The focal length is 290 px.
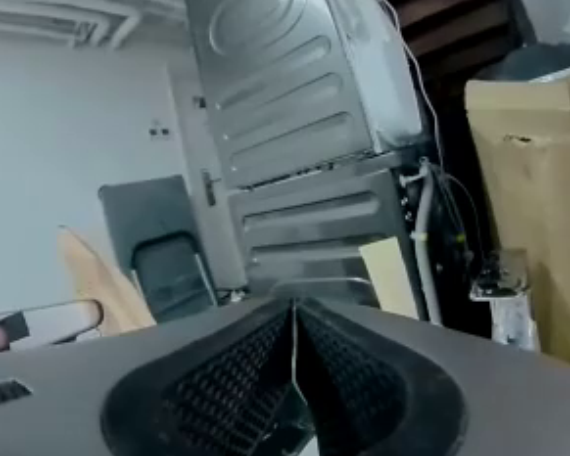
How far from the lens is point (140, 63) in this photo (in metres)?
2.036

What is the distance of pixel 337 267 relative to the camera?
0.711 m

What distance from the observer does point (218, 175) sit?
2570mm

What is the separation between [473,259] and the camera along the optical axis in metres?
0.920

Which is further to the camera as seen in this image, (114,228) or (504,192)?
(114,228)

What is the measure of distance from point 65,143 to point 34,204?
17.14 inches

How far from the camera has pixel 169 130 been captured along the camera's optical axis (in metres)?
2.235

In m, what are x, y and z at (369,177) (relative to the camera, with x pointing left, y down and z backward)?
(-0.175, -0.102, -0.595)

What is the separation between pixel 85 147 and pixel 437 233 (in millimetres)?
2071

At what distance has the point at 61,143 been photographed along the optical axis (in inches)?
63.82

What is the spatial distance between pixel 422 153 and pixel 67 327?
29.49 inches

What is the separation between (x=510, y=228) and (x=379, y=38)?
20.98 inches

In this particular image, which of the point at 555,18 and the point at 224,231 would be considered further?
the point at 224,231

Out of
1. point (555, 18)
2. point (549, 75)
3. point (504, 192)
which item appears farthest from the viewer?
point (555, 18)

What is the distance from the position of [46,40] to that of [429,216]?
2501mm

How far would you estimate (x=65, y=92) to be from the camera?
5.326ft

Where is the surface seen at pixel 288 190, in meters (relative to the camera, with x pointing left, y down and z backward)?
(-0.009, -0.090, -0.728)

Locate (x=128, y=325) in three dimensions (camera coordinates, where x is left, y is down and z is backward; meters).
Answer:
(0.128, 0.085, -0.238)

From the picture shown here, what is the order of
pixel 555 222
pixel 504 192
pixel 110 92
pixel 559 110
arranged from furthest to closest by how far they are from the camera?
pixel 110 92 → pixel 559 110 → pixel 504 192 → pixel 555 222

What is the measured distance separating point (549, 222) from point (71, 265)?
43.1cm

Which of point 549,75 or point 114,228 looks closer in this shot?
point 549,75

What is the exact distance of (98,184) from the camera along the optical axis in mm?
1798

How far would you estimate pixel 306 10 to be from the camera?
0.552 m
